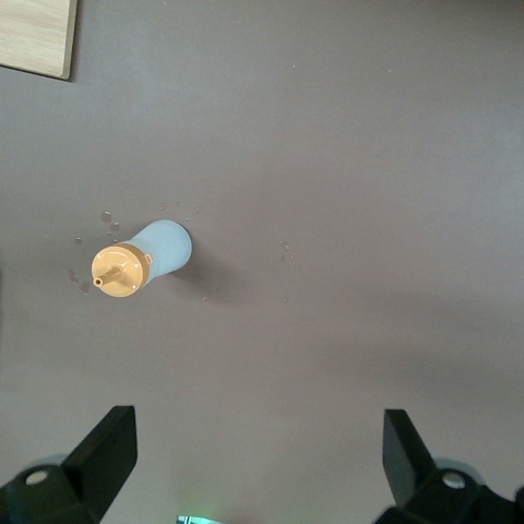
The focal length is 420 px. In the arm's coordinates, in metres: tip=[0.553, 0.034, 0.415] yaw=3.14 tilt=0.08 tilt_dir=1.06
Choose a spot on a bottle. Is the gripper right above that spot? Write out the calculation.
Bottle: at (146, 260)
Where the gripper would land: (292, 249)
Error right in the picture ≈ -0.146 m
Error up in the picture ≈ 0.014 m (measured in the arm's xy plane; from this camera angle, the point appears below the landing spot)
Picture right, in the arm's axes = (cos(yaw), sin(yaw)) = (cos(3.14), sin(3.14)) = (-1.000, 0.002)
Picture up, in the arm's axes = (-sin(yaw), cos(yaw)) = (-0.002, -1.000)
Move = error right * picture right + error up * picture up = -0.146 * (-1.000, 0.002) + 0.014 * (-0.002, -1.000) = (0.146, -0.014) m
Goal = tip + move = (0.553, 0.034) + (0.146, -0.014) = (0.699, 0.020) m
Length of the move = sqrt(0.146^2 + (-0.014)^2) = 0.147 m
Lined up (within 0.02 m)? 0.147 >= 0.02, so no
